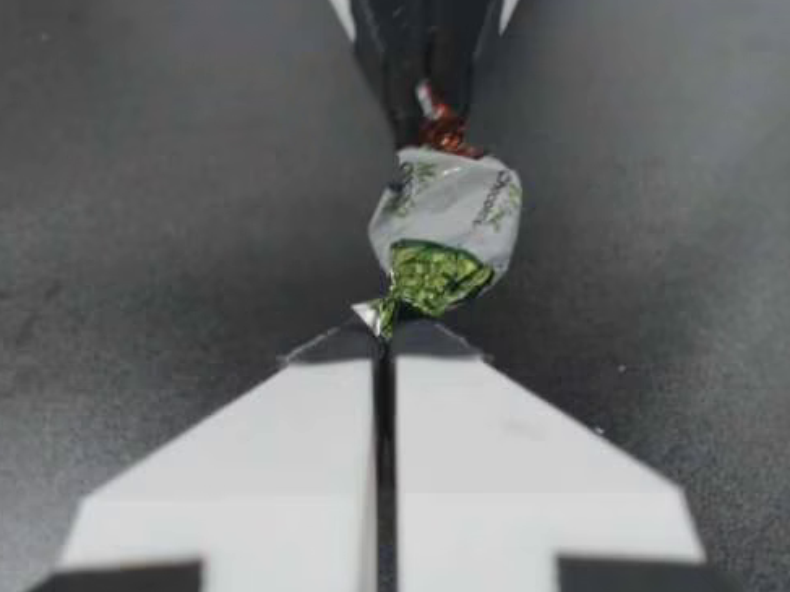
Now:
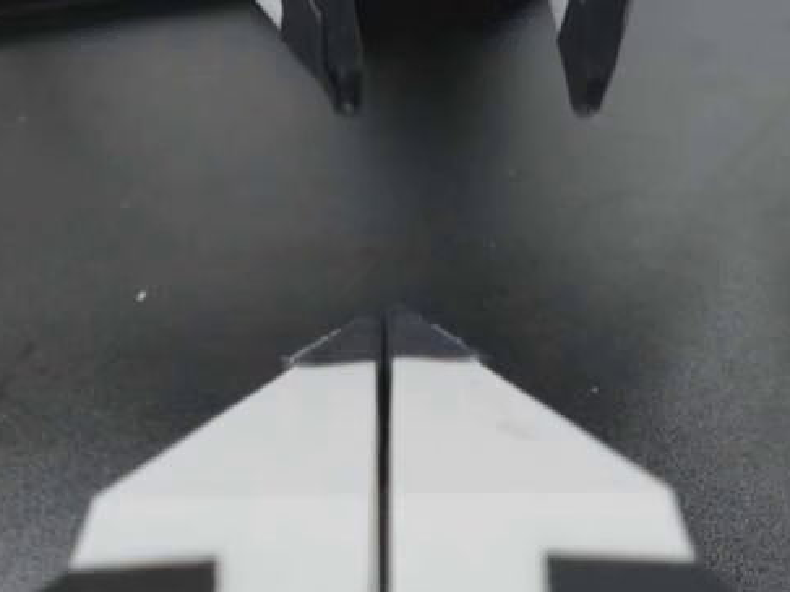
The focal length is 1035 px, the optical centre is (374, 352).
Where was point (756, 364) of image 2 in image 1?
[783, 352]
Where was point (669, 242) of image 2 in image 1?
[703, 217]
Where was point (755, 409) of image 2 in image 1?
[778, 399]
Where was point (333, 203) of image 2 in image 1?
[364, 152]
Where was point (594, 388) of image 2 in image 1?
[621, 367]
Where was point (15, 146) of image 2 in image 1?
[36, 67]
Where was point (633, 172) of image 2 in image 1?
[671, 139]
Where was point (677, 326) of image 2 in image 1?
[706, 307]
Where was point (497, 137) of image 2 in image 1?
[534, 90]
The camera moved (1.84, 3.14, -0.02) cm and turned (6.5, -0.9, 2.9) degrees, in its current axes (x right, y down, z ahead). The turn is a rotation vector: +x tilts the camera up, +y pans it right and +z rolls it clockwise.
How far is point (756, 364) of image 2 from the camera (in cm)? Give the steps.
Match in image 1: (783, 352)
Lens distortion: small
Corrected for the turn = (783, 352) rotated by (-6.5, 0.9, -2.9) degrees = (807, 449)
Parallax in y = 449 - 364 = 85 px
Pixels from centre = 449 - 352 = 97 px
Depth = (focal length · move down - pixels from centre · move ahead) / parallax = (1035 · 3.14 - 97 · (-0.02)) / 85 = (3249.9 - (-1.94)) / 85 = 3251.84 / 85 = 38.3 cm
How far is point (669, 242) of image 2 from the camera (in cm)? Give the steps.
Match in image 1: (703, 217)
Lens distortion: small
Corrected for the turn = (703, 217) rotated by (-6.5, 0.9, -2.9) degrees = (714, 318)
Parallax in y = 318 - 242 = 76 px
Pixels from centre = 318 - 352 = -34 px
Depth = (focal length · move down - pixels from centre · move ahead) / parallax = (1035 · 3.14 - (-34) · (-0.02)) / 76 = (3249.9 - 0.68) / 76 = 3249.22 / 76 = 42.8 cm
